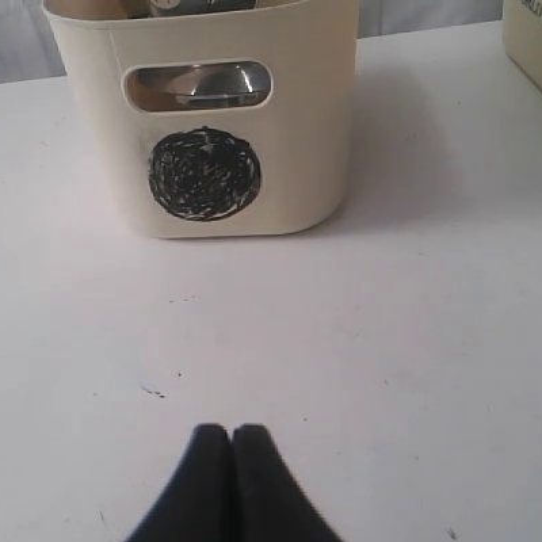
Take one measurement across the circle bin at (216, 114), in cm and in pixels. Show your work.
Physical span ≈ 15.4 cm
Opposite edges: (86, 119), (350, 119)
Apparent span = 350 − 86 = 264 px
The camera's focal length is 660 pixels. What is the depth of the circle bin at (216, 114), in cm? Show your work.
Distance from the camera = focal length × physical span ÷ apparent span = 660 × 15.4 ÷ 264 = 38.5 cm
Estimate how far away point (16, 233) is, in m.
0.47
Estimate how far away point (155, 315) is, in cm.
38.0
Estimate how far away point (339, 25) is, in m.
0.34
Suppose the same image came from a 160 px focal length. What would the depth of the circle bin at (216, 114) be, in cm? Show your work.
Distance from the camera = focal length × physical span ÷ apparent span = 160 × 15.4 ÷ 264 = 9.3 cm
